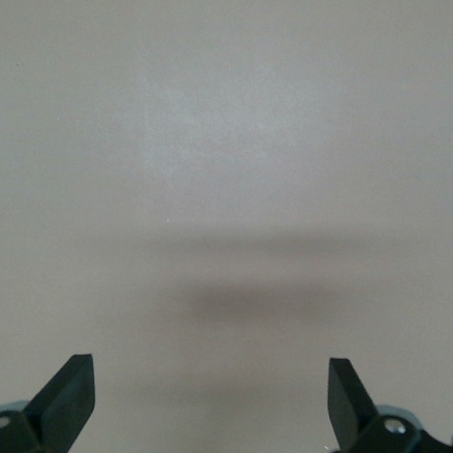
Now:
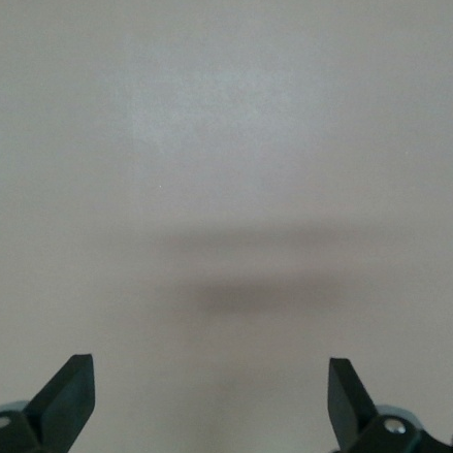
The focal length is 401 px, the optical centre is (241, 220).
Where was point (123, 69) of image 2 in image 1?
[137, 107]
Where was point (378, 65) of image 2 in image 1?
[382, 113]
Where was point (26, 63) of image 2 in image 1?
[44, 98]
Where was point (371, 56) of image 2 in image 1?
[376, 104]
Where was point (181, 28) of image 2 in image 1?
[194, 71]
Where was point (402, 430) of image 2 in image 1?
on the gripper
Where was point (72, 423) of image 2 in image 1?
on the gripper
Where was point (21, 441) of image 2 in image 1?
on the gripper
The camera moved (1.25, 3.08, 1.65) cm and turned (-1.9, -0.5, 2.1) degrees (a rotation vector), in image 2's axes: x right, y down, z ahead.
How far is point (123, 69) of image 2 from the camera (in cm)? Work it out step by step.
Match in image 1: (137, 107)
Lens distortion: small
Without the rotation = (137, 107) rotated by (1.9, 0.5, -2.1) degrees = (135, 97)
Disparity in y = 97 - 69 = 28 px
Pixels from centre = 97 - 220 = -123 px
Depth = (focal length × move down - pixels from centre × move ahead) / disparity = (401 × 3.08 - (-123) × 1.65) / 28 = (1235.08 - (-202.95)) / 28 = 1438.03 / 28 = 51.4 cm
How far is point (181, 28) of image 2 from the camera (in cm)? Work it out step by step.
Match in image 1: (194, 71)
Lens distortion: small
Without the rotation = (194, 71) rotated by (1.9, 0.5, -2.1) degrees = (191, 58)
Disparity in y = 58 - 28 = 30 px
Pixels from centre = 58 - 220 = -162 px
Depth = (focal length × move down - pixels from centre × move ahead) / disparity = (401 × 3.08 - (-162) × 1.65) / 30 = (1235.08 - (-267.3)) / 30 = 1502.38 / 30 = 50.1 cm
